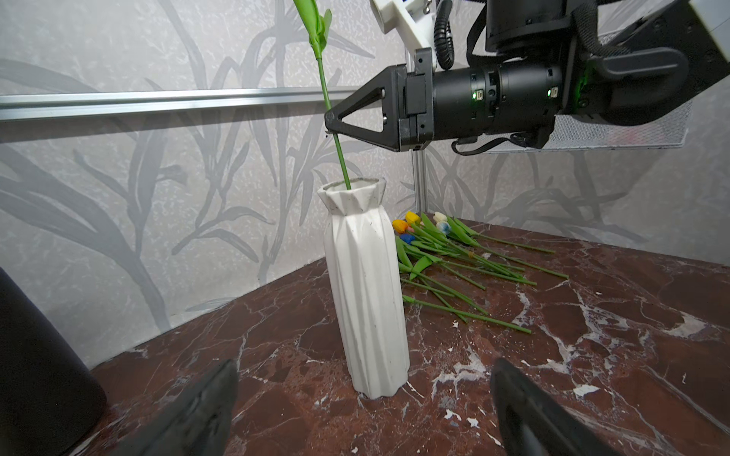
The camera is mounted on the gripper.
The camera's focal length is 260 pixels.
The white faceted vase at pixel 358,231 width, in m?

0.074

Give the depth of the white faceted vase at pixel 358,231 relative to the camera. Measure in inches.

9.8

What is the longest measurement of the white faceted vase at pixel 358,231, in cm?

24.5

